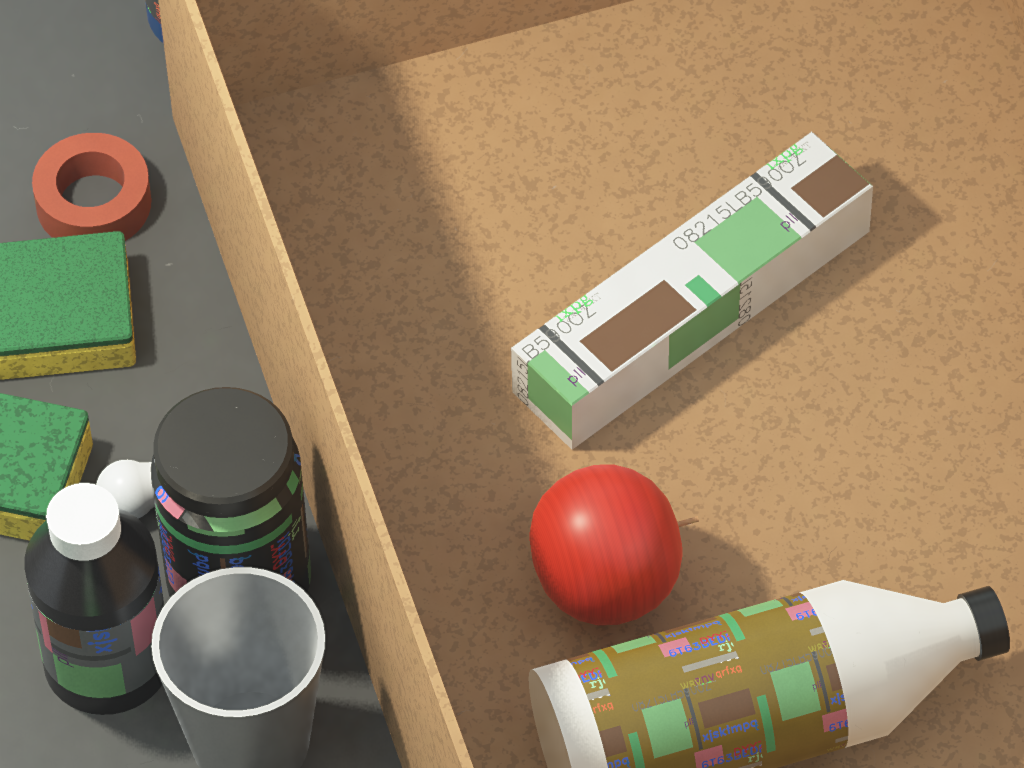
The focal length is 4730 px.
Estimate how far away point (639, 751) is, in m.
1.974
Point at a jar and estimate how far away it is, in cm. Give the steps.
Pixel: (229, 488)
Opposite edges: (218, 387), (235, 566)
Size in pixels = sqrt((235 - 218)**2 + (566 - 387)**2) = 180 px
Real size ~ 7.7 cm
Distance = focal length * real size / size in pixels = 4730 * 7.7 / 180 = 202.3 cm
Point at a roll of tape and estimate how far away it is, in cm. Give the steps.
Pixel: (85, 163)
Opposite edges: (32, 183), (149, 188)
Size in pixels = sqrt((149 - 32)**2 + (188 - 183)**2) = 117 px
Real size ~ 5.5 cm
Distance = focal length * real size / size in pixels = 4730 * 5.5 / 117 = 222.4 cm
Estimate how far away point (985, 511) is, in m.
2.105
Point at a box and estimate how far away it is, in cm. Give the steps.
Pixel: (691, 290)
Opposite edges: (529, 407), (853, 170)
Size in pixels = sqrt((853 - 529)**2 + (407 - 170)**2) = 401 px
Real size ~ 18.7 cm
Distance = focal length * real size / size in pixels = 4730 * 18.7 / 401 = 220.6 cm
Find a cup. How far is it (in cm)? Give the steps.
Pixel: (241, 667)
Opposite edges: (156, 667), (320, 667)
Size in pixels = 320 - 156 = 164 px
Real size ~ 6.8 cm
Distance = focal length * real size / size in pixels = 4730 * 6.8 / 164 = 196.1 cm
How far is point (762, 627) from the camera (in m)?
1.995
